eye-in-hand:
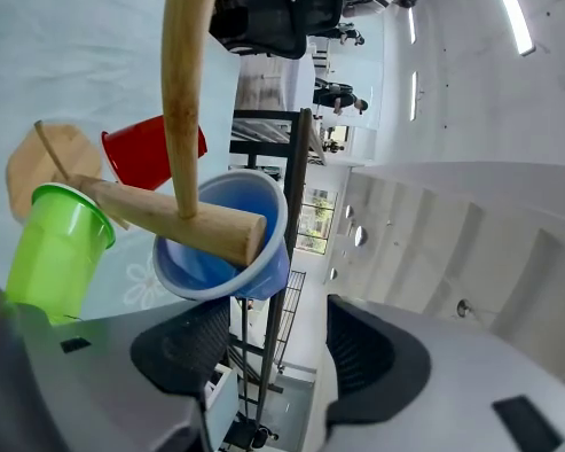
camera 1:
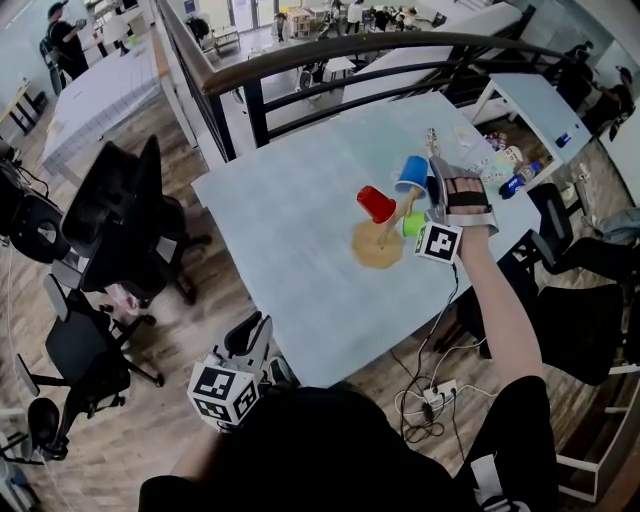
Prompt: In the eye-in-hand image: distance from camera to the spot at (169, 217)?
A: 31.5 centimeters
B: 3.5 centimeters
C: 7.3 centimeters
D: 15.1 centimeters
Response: C

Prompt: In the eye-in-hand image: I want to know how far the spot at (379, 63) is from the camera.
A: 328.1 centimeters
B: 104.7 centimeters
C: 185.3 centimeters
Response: A

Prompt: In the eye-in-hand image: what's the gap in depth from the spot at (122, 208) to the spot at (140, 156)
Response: 2.6 centimeters

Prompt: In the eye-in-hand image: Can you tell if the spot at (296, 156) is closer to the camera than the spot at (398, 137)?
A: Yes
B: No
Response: A

